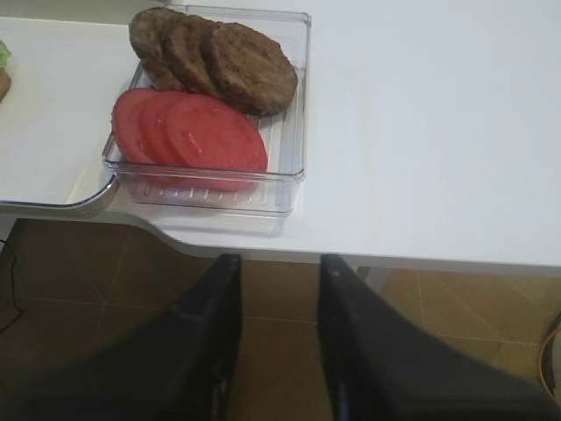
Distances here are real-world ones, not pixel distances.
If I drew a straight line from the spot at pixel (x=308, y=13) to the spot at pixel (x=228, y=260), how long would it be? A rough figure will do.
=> ~0.41 metres
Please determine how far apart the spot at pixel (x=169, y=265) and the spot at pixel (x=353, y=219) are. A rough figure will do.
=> ~0.94 metres
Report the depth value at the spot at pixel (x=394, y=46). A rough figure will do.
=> ~0.44 metres
